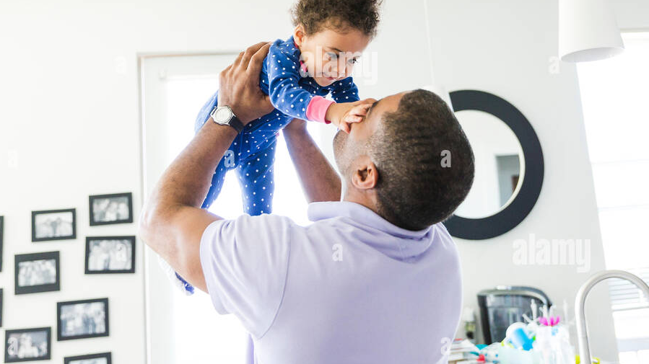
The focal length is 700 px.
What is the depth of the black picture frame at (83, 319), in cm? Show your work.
Endpoints: (56, 319), (109, 319)
Actual span ≈ 23.9 cm
Apparent span = 109 − 56 = 53 px
Depth = focal length × actual span ÷ apparent span = 700 × 23.9 ÷ 53 = 315.7 cm
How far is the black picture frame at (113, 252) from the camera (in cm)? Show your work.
Endpoints: (85, 255), (135, 255)
Actual span ≈ 23.6 cm
Apparent span = 135 − 85 = 50 px
Depth = focal length × actual span ÷ apparent span = 700 × 23.6 ÷ 50 = 330.4 cm
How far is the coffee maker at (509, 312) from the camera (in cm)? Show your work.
Endpoints: (477, 305), (552, 305)
Actual span ≈ 36.1 cm
Apparent span = 552 − 477 = 75 px
Depth = focal length × actual span ÷ apparent span = 700 × 36.1 ÷ 75 = 336.9 cm
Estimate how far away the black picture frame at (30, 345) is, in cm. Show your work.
Endpoints: (4, 345), (51, 345)
Actual span ≈ 20.9 cm
Apparent span = 51 − 4 = 47 px
Depth = focal length × actual span ÷ apparent span = 700 × 20.9 ÷ 47 = 311.3 cm
